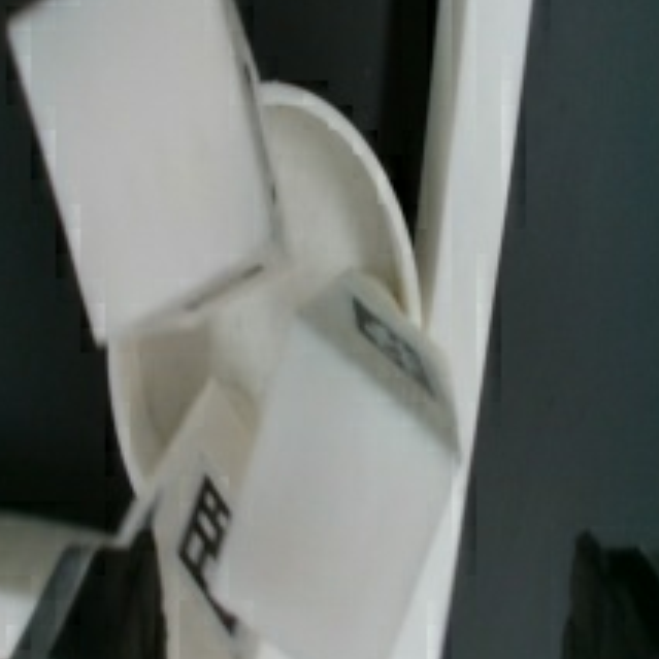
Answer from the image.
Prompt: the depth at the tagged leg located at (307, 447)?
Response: 9.0 cm

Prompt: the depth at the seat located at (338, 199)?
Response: 17.4 cm

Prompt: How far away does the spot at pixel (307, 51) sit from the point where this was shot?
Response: 17.7 cm

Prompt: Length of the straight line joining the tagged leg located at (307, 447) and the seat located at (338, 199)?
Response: 9.2 cm

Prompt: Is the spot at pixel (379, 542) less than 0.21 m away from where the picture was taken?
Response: yes

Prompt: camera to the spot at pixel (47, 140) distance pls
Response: 8.8 cm

